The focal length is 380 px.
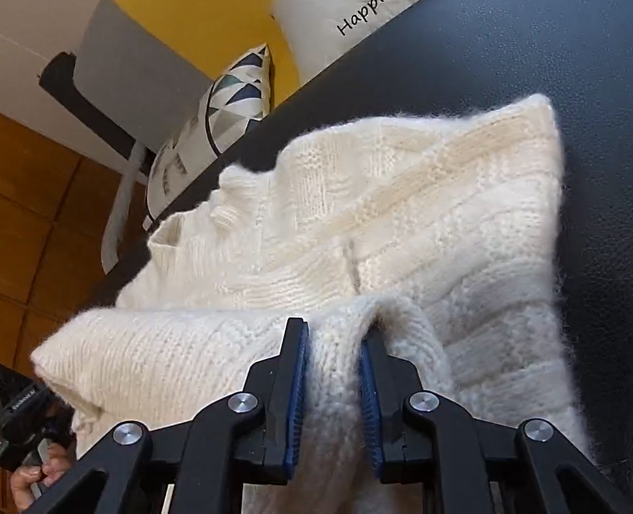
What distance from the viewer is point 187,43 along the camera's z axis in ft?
2.71

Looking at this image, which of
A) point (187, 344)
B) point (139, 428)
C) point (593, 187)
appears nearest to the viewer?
point (139, 428)

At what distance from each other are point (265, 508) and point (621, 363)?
0.12m

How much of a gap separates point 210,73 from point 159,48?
16.5 centimetres

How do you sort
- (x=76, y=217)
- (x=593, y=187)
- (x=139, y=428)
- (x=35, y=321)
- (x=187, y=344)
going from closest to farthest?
(x=139, y=428), (x=593, y=187), (x=187, y=344), (x=35, y=321), (x=76, y=217)

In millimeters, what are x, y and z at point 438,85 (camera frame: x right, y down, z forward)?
(63, -88, 175)

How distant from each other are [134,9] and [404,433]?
108.2cm

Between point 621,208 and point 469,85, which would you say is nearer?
point 621,208

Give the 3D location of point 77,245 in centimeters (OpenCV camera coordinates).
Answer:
(-97.4, -3.3, 132.1)

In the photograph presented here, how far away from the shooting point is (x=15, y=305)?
3.415ft

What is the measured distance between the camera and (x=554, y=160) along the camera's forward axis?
0.356ft

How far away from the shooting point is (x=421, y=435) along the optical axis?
0.08 metres

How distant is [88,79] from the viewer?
943 mm

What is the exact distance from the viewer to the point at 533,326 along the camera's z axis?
9.8cm

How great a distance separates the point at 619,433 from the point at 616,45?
0.477 ft

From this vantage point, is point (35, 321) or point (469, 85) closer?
point (469, 85)

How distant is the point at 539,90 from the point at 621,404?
4.96 inches

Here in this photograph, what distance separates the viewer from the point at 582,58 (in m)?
0.11

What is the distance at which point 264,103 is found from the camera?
2.445ft

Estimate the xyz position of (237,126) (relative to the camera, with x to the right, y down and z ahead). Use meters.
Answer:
(-0.158, -0.257, 0.709)

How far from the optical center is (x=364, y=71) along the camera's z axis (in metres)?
0.23

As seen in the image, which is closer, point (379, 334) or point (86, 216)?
point (379, 334)

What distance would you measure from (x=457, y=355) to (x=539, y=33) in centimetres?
15.1
